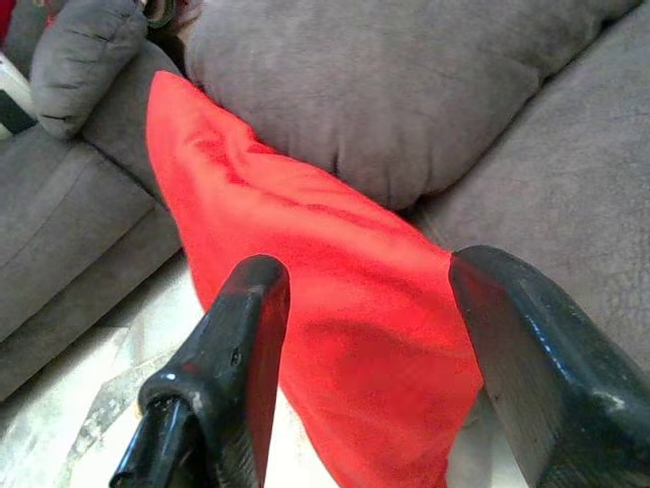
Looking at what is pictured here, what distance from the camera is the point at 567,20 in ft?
0.838

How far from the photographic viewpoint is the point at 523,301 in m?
0.071

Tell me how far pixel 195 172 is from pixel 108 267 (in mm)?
816

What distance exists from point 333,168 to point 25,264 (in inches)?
33.13

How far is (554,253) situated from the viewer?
21.9 cm

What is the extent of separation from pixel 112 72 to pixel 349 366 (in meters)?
0.755

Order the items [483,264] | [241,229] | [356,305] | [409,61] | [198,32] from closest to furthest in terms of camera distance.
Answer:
[483,264], [356,305], [241,229], [409,61], [198,32]

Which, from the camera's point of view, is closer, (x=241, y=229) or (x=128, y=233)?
(x=241, y=229)

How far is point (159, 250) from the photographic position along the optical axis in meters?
0.977

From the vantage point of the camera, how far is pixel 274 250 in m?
0.188

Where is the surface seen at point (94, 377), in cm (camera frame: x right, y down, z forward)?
(-56.1, 34.0, 100.9)

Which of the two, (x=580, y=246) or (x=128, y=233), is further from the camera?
(x=128, y=233)

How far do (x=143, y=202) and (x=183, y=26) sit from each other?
41.1 cm

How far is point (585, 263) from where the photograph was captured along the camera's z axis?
20.7 centimetres

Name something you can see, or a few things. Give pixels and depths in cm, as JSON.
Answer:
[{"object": "pillow", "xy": [334, 275], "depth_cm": 17.4}]

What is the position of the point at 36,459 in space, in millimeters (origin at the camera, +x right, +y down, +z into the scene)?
(-656, 503, 942)

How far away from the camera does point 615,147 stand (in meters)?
0.221

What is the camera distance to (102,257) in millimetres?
920
